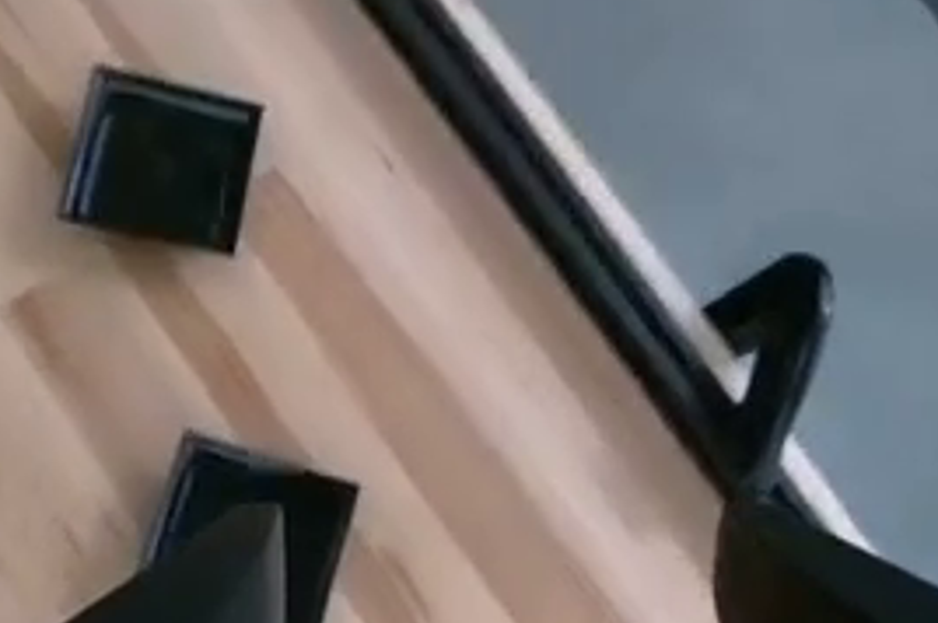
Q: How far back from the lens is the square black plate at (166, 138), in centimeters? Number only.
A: 41.0
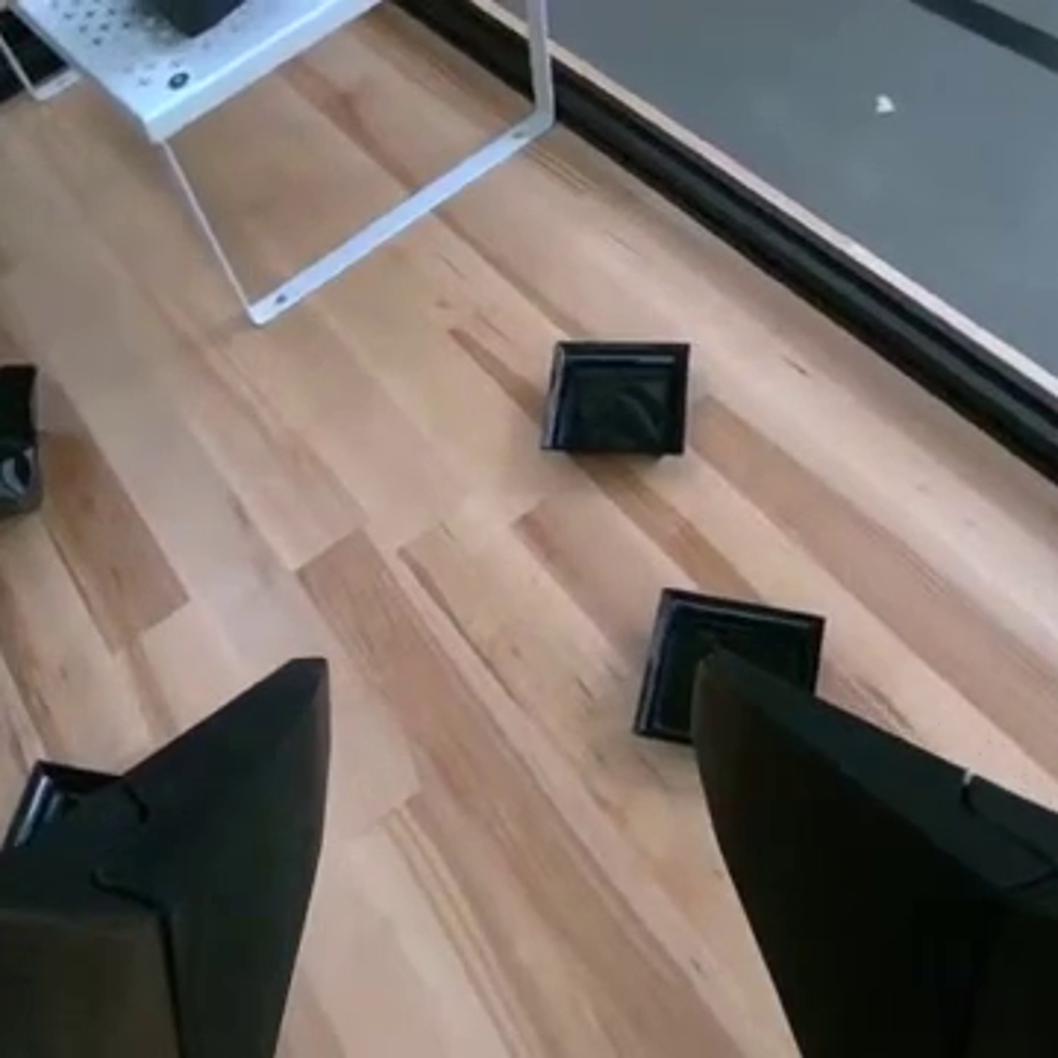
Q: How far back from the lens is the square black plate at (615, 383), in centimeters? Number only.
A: 44.1
